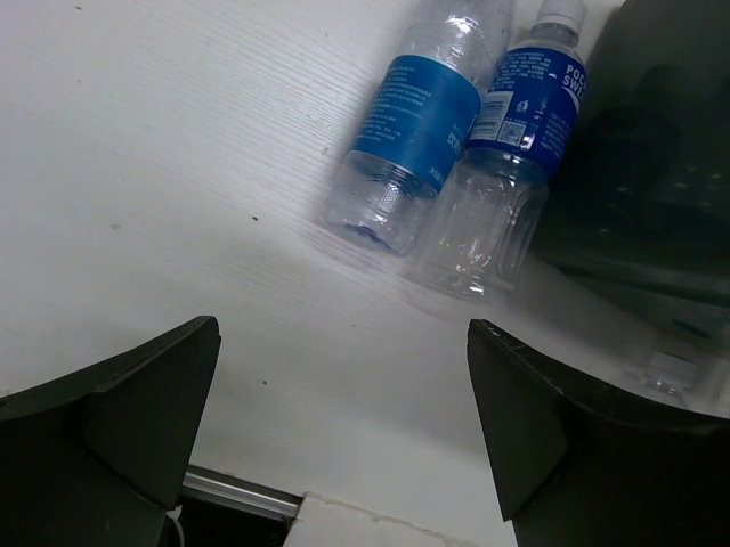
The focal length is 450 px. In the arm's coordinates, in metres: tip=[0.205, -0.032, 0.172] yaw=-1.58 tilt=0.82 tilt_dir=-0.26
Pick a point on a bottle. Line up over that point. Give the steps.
Bottle: pixel (427, 105)
Spot straight below the gripper: (288, 278)
Error right in the image ≈ 0.072 m
Error up in the image ≈ 0.104 m
Image right, in the arm's axes = (cos(yaw), sin(yaw)) = (cos(-1.58), sin(-1.58)) = (-0.009, -1.000)
Image up, in the arm's axes = (-sin(yaw), cos(yaw)) = (1.000, -0.009)
Move = error right × image right + error up × image up = 0.072 × (-0.009, -1.000) + 0.104 × (1.000, -0.009) = (0.103, -0.073) m
Goal = tip + move = (0.205, -0.032) + (0.103, -0.073) = (0.308, -0.105) m
Distance to move = √(0.103² + (-0.073)²) = 0.126 m
Lined up before moving (within 0.02 m)? 0.126 ≥ 0.02, so no
